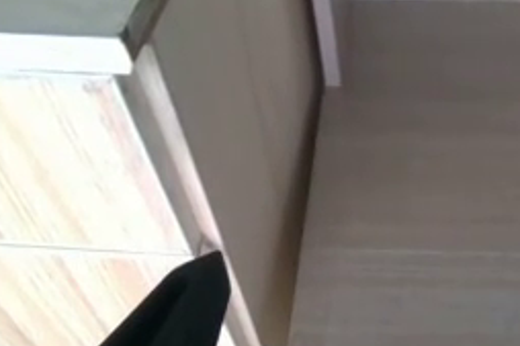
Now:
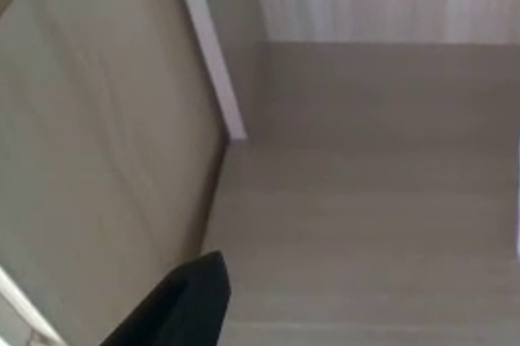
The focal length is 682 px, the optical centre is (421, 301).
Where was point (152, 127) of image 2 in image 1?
[278, 63]
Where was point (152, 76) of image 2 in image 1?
[279, 15]
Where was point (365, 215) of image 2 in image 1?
[461, 155]
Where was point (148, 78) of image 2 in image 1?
[277, 16]
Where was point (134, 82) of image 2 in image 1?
[269, 17]
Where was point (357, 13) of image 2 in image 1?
out of view
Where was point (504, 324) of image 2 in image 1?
out of view
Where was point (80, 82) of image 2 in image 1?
[240, 9]
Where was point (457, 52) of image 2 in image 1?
out of view
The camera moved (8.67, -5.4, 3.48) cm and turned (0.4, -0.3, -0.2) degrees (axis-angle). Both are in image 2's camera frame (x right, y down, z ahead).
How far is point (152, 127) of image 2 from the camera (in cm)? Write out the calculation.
Match in image 1: (278, 63)
Lens distortion: small
Corrected for the turn = (278, 63) rotated by (-0.4, 0.3, 0.2) degrees = (283, 68)
Parallax in x = 283 − 152 = 131 px
Pixels from centre = 283 − 421 = -138 px
Depth = (focal length × move right − pixels from centre × move ahead) ÷ parallax = (682 × 8.67 − (-138) × 3.48) ÷ 131 = (5912.94 − (-480.24)) ÷ 131 = 6393.18 ÷ 131 = 48.8 cm
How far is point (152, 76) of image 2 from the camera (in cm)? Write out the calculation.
Match in image 1: (279, 15)
Lens distortion: small
Corrected for the turn = (279, 15) rotated by (-0.4, 0.3, 0.2) degrees = (284, 20)
Parallax in x = 284 − 152 = 132 px
Pixels from centre = 284 − 421 = -137 px
Depth = (focal length × move right − pixels from centre × move ahead) ÷ parallax = (682 × 8.67 − (-137) × 3.48) ÷ 132 = (5912.94 − (-476.76)) ÷ 132 = 6389.7 ÷ 132 = 48.4 cm
